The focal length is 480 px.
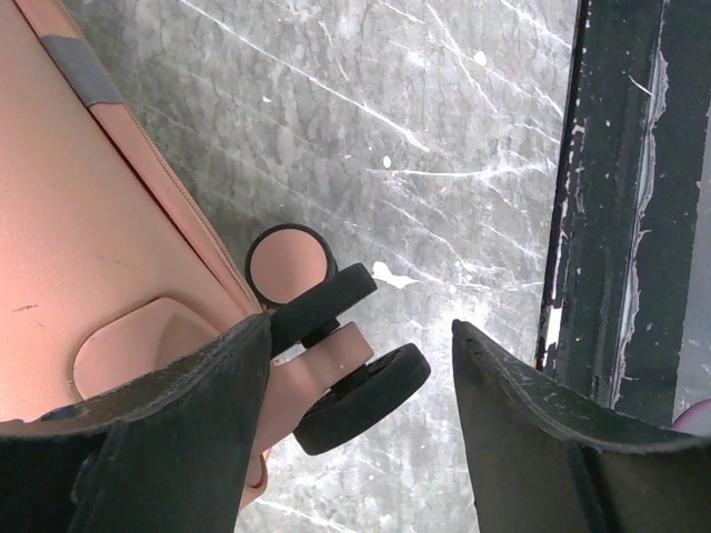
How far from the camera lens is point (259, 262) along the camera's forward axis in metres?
0.293

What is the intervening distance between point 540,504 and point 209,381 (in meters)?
0.064

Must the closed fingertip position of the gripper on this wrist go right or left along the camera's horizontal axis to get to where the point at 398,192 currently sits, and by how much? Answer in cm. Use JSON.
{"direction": "right", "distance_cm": 3.0}

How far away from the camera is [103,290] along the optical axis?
0.597 ft

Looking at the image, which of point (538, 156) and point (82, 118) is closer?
point (82, 118)

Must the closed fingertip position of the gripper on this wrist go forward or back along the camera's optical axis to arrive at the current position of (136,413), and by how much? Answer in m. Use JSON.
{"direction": "back", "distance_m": 0.073}

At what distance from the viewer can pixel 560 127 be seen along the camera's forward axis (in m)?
0.362

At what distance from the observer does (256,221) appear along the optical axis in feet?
1.123

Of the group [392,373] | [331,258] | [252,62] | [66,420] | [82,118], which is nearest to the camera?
[66,420]

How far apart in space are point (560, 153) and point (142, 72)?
0.311 meters

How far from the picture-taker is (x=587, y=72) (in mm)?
363

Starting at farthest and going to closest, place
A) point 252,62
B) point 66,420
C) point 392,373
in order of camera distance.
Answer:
point 252,62
point 392,373
point 66,420

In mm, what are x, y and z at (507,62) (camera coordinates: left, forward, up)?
(-115, 357, 154)

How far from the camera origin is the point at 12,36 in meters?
0.185

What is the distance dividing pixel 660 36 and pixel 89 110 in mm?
405

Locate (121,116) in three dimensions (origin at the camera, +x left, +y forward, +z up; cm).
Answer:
(9.7, 20.4, 6.3)

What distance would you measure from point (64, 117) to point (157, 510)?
0.554ft

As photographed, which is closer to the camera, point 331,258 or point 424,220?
point 331,258

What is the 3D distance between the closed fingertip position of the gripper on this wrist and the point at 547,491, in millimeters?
89

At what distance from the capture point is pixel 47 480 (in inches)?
2.07

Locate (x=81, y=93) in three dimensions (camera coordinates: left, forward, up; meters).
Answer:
(0.109, 0.196, 0.069)

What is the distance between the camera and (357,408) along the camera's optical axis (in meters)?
0.164

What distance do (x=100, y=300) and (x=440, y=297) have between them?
0.237 m

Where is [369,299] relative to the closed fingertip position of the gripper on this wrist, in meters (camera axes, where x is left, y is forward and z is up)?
(-0.009, 0.202, -0.006)

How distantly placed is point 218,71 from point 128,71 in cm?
5.9

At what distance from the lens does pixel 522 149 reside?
1.182ft

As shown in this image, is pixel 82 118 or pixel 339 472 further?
pixel 339 472
